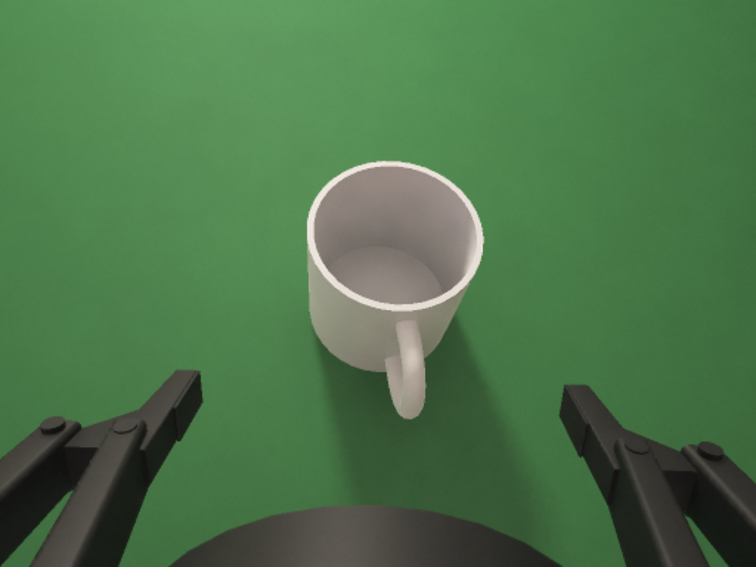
Is the point at 98,129 higher or lower than the gripper's aim point in the wrist camera, and by what distance? In millimetres, please.

Up 42 mm

Is the point at 256,191 higher or lower than the gripper's aim point in the wrist camera, and by what distance? In millimetres, please.

Up 6 mm

Is the point at 620,101 higher or lower than the gripper's aim point in the wrist camera, and by what distance? In millimetres, please.

Up 56 mm

